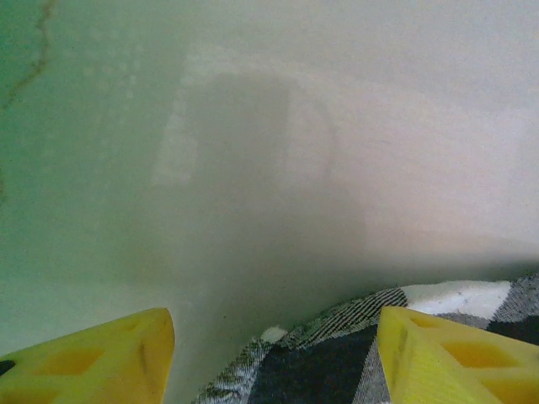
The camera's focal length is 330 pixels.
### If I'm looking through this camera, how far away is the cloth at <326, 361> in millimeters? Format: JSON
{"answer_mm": 106}

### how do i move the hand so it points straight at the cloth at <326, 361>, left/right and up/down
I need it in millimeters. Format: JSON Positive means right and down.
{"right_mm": 16, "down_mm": 20}

